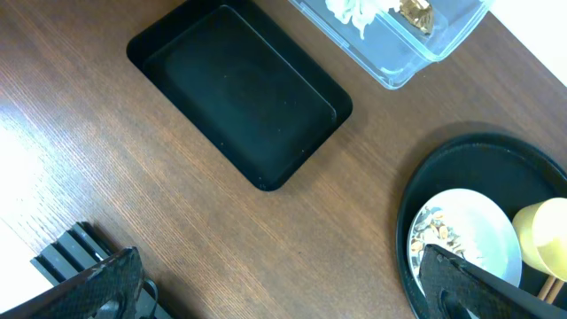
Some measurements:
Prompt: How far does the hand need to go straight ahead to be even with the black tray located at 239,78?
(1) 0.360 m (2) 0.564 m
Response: 1

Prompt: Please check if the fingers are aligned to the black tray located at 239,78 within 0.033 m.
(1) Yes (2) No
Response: 2

